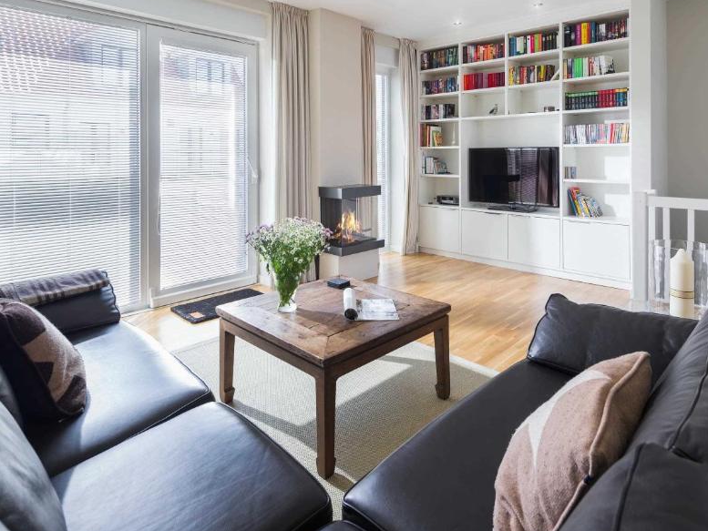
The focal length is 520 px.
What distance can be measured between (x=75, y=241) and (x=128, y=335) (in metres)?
1.87

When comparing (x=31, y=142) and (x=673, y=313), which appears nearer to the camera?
(x=673, y=313)

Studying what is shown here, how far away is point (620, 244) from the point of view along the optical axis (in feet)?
15.2

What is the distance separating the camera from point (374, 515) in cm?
113

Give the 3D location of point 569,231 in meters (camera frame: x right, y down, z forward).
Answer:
(2.11, -0.33, 5.01)

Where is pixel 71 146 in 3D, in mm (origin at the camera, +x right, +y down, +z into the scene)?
(-1934, -820, 3689)

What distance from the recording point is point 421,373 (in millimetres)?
2849

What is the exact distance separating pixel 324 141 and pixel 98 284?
9.71ft

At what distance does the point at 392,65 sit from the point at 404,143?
2.95 ft

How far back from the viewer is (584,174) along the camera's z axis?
5.22 metres

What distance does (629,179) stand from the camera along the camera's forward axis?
4773 millimetres

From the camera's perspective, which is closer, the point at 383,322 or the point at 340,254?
the point at 383,322

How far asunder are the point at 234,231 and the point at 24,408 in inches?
130

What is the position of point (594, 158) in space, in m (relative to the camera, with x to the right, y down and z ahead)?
(2.41, -1.07, 5.12)

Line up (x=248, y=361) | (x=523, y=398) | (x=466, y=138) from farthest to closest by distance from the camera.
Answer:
(x=466, y=138), (x=248, y=361), (x=523, y=398)

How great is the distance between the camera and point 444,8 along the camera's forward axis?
4.90 m

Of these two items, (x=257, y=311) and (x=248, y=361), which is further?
(x=248, y=361)

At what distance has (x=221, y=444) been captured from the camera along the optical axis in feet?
4.59

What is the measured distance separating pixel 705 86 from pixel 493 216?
2.21 m

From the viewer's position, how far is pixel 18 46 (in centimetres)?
343

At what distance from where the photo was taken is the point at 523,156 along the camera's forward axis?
5.44m

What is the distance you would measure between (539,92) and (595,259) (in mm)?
1887

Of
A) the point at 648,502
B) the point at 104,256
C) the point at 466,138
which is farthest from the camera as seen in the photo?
the point at 466,138
